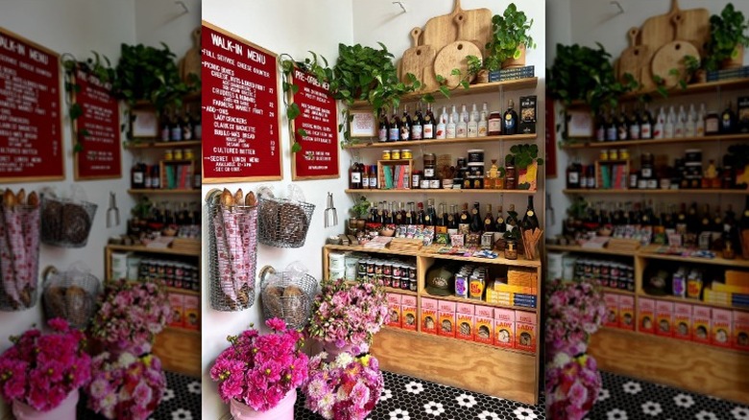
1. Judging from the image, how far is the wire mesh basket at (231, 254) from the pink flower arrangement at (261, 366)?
Around 68 cm.
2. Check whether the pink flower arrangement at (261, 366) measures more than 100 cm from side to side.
No.
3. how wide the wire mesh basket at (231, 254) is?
Around 25 cm.
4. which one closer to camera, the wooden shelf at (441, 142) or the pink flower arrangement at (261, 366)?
The pink flower arrangement.
